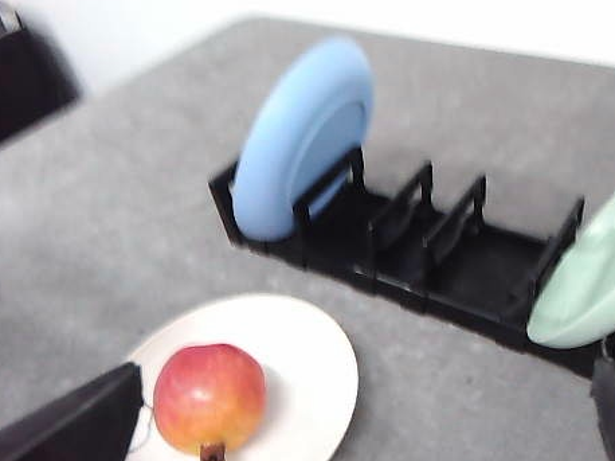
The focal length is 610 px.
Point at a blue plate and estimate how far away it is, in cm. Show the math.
Pixel: (312, 118)
Edge pixels: (235, 219), (364, 55)
Size in the image = √((364 − 235)² + (219 − 55)²) = 209 px
True size ≈ 18.5 cm
Distance = focal length × true size / size in the image = 610 × 18.5 / 209 = 54.0 cm
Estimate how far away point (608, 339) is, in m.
0.428
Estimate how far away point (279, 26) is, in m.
1.078
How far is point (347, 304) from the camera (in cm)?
54.3
